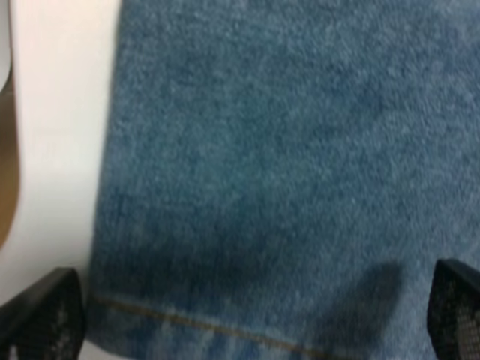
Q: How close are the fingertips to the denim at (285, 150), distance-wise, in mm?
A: 40 millimeters
